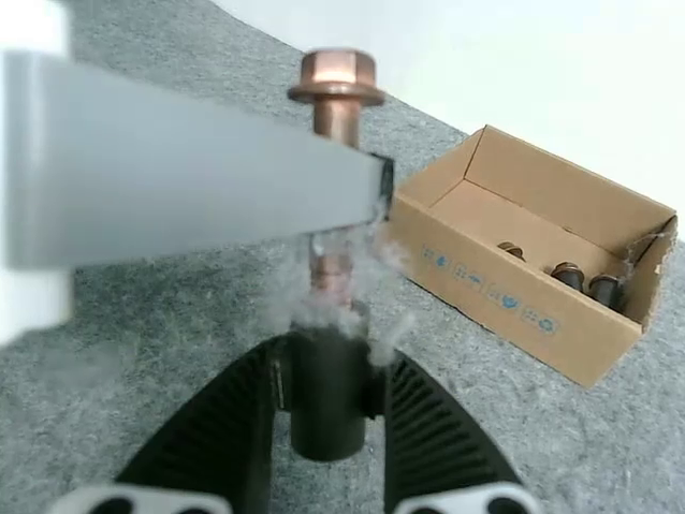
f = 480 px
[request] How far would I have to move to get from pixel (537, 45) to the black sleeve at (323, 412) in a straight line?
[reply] 40.5 centimetres
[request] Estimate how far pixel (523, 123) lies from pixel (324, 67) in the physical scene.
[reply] 39.2 centimetres
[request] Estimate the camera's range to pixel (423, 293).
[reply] 29.6 centimetres
